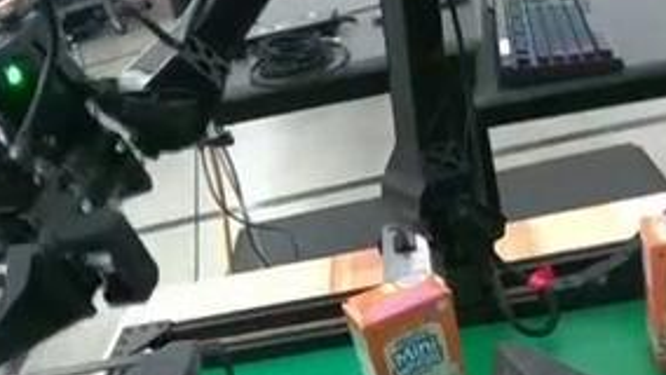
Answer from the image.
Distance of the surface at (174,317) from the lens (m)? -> 0.85
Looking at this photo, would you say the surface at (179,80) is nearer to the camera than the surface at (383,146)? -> Yes
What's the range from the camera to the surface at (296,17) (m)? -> 1.30
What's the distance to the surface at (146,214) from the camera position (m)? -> 3.35
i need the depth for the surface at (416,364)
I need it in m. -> 0.58
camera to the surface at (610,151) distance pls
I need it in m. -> 2.90
